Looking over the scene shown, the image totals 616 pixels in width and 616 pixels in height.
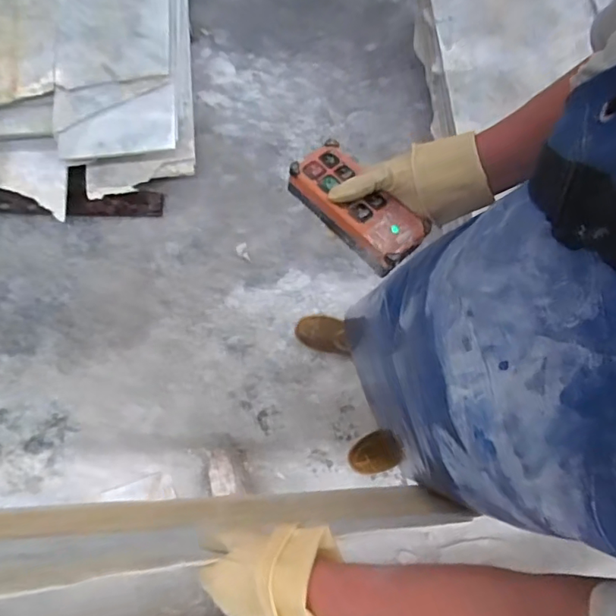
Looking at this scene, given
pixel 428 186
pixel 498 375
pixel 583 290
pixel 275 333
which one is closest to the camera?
pixel 583 290

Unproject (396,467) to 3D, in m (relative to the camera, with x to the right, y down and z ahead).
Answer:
(0.212, 0.383, 1.274)

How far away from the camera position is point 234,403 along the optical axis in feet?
4.581

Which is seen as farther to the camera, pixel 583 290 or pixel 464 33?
pixel 464 33

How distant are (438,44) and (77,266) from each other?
3.773 feet

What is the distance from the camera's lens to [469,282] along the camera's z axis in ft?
1.236

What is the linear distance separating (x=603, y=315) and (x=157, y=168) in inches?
56.23

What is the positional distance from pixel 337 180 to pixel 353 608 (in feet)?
1.368

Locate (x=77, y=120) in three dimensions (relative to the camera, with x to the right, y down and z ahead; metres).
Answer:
(-0.614, -0.501, 1.418)

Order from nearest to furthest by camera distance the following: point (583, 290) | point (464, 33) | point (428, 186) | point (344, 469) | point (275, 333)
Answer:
point (583, 290) < point (428, 186) < point (464, 33) < point (344, 469) < point (275, 333)

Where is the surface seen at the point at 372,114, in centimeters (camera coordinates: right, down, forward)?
(18.9, -57.3, 157.1)

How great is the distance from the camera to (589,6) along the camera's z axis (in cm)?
116.9

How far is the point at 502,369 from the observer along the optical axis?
0.342m

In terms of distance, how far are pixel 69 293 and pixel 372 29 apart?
1.182 metres

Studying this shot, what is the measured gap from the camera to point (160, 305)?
152.6cm

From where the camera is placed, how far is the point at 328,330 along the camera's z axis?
1.348 m

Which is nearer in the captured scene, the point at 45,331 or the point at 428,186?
the point at 428,186

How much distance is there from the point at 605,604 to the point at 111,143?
1.467 m

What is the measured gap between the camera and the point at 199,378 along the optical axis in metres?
1.434

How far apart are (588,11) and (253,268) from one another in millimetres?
1002

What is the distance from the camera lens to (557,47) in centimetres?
117.0

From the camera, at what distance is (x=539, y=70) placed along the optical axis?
117.4cm

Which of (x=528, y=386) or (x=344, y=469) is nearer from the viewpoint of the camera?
(x=528, y=386)
